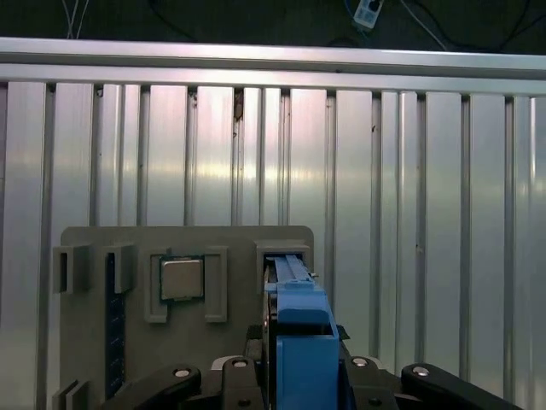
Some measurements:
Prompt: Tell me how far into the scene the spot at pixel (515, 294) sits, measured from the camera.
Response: 293 millimeters.

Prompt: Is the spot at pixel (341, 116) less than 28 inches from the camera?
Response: Yes.

